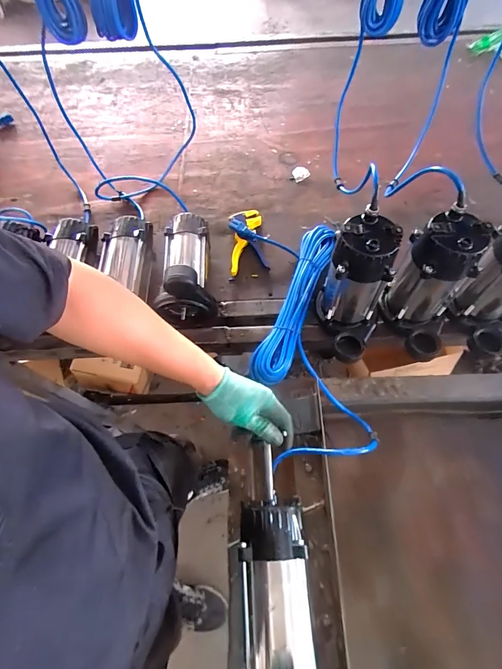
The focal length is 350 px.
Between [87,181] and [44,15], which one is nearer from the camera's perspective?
[44,15]

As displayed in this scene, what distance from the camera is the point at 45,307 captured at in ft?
1.142

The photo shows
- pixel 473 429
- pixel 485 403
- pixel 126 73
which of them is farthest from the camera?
pixel 126 73

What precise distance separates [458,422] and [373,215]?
0.482 metres

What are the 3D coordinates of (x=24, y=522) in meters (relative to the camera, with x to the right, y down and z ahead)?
(-0.144, 0.118, 0.231)

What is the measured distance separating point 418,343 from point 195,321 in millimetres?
423

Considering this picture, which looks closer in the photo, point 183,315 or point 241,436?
point 241,436

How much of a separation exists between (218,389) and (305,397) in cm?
18.6

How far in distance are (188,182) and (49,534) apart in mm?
815

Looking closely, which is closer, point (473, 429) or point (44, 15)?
point (44, 15)

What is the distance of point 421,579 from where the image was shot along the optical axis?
64.7 cm

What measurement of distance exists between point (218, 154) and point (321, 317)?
55.5 cm

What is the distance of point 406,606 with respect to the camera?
64.2 cm

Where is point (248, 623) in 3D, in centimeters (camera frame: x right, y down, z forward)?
(-0.3, 35.7, 45.9)

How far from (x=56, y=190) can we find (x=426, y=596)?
1187mm

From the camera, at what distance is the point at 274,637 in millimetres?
419

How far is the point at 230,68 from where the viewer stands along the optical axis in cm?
105.1

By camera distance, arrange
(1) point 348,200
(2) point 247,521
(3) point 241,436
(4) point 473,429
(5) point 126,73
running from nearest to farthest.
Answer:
(2) point 247,521 → (3) point 241,436 → (4) point 473,429 → (1) point 348,200 → (5) point 126,73

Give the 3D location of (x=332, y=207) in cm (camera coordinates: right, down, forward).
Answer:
(19.1, -30.1, 79.3)

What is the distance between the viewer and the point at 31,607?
0.797 ft

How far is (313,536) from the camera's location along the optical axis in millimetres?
538

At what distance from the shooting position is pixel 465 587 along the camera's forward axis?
62.6 cm

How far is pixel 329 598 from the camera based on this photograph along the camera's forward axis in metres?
0.508
